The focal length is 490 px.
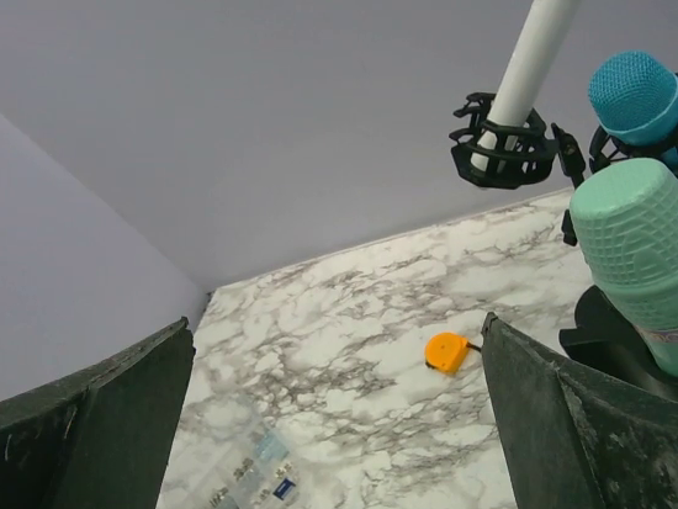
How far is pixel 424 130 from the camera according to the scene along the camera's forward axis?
31.19 inches

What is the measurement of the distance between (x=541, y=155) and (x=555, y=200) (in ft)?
1.406

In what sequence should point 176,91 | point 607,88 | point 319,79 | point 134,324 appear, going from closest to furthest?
point 607,88, point 319,79, point 176,91, point 134,324

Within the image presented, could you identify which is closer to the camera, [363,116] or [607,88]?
[607,88]

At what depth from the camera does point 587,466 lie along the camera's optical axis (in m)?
0.081

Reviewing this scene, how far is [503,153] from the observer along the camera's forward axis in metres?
0.406

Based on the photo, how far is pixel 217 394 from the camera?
0.915m

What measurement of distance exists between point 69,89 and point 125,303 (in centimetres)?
43.1

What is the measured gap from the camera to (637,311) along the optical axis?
189 mm

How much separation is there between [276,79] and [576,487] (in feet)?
2.559

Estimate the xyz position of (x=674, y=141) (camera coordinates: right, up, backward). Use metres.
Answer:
(0.219, 0.074, -0.307)

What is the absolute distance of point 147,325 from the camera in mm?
1076

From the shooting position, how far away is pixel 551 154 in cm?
40.7

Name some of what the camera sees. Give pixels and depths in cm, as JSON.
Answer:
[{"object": "mint-green microphone", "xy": [655, 266], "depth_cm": 17.2}]

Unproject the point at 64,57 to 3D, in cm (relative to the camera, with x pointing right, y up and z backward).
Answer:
(-46.1, 33.1, -83.1)

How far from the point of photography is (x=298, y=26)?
2.346ft

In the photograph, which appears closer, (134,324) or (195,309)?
(134,324)

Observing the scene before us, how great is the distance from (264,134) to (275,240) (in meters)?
0.264
